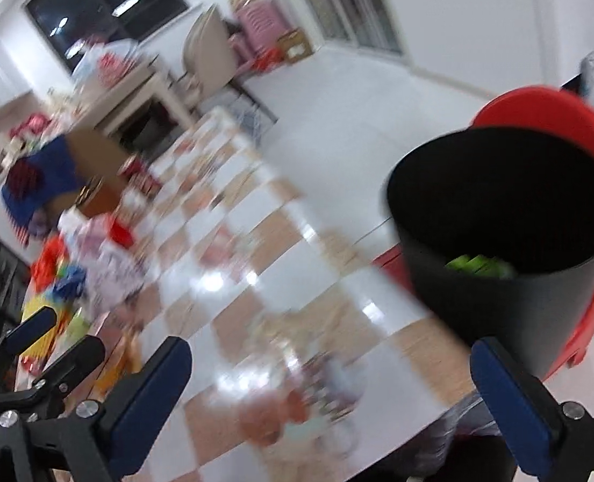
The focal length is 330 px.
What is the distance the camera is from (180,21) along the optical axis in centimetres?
258.8

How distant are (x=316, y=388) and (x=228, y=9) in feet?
11.496

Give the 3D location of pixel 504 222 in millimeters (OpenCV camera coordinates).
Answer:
(243, -23, 335)

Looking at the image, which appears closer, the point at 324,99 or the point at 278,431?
the point at 278,431

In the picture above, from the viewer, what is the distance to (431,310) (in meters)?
0.242

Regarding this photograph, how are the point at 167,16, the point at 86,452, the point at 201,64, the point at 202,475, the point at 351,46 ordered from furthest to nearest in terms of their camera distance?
the point at 167,16
the point at 351,46
the point at 201,64
the point at 202,475
the point at 86,452

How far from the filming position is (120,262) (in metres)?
0.421

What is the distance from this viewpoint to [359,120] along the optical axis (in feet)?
4.870

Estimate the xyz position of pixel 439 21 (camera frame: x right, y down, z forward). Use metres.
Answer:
(0.563, -0.915, 1.050)

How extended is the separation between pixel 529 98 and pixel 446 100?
111.5 centimetres

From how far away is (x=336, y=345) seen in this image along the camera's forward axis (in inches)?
8.97

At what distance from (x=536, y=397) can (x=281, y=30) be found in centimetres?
327.0

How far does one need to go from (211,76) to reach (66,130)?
0.859 metres

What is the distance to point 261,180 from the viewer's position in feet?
1.392

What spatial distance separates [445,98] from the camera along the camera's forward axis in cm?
128.7

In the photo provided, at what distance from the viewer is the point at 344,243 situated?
0.302 metres

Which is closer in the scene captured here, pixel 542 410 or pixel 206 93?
pixel 542 410

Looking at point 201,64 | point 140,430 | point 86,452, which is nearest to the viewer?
point 86,452

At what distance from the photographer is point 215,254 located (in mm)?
383

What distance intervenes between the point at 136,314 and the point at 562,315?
0.471 m

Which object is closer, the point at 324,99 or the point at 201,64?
the point at 201,64

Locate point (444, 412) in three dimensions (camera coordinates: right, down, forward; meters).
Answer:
(0.084, 0.101, 0.161)

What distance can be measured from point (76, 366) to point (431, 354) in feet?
0.715
